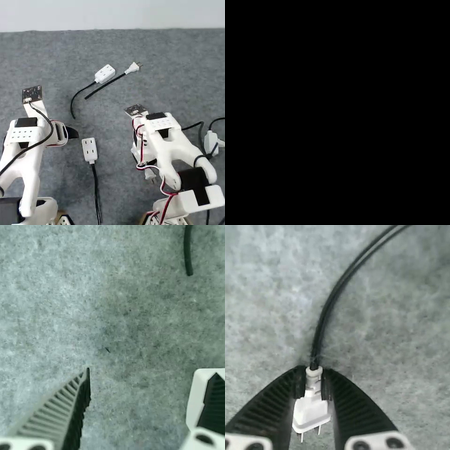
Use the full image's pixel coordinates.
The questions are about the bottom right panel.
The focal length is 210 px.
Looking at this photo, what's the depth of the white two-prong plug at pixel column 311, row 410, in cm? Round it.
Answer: The white two-prong plug at pixel column 311, row 410 sits about 12 centimetres away.
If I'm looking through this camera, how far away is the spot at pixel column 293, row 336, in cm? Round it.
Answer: I'd say 10 centimetres.
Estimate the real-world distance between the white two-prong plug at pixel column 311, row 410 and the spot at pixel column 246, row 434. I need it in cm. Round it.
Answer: Straight line: 5 centimetres.
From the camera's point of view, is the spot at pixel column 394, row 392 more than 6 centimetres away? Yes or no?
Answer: yes
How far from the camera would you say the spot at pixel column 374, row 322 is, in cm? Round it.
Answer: Looks like 10 centimetres.
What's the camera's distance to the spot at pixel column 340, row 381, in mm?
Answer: Depth: 109 millimetres.
